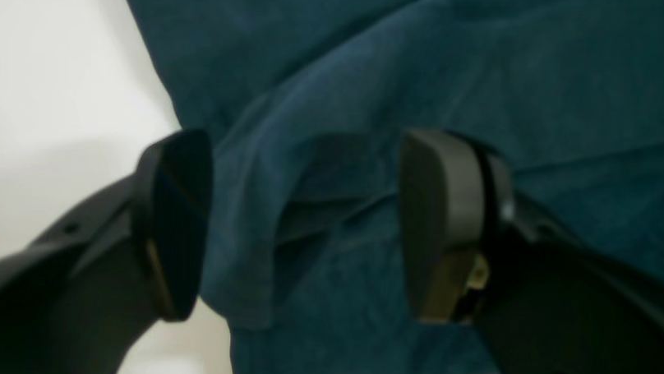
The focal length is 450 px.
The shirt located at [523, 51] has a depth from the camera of 12.9 cm.
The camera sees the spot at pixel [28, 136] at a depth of 18.4 cm.
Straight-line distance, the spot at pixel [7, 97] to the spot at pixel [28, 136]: 1.8 cm.
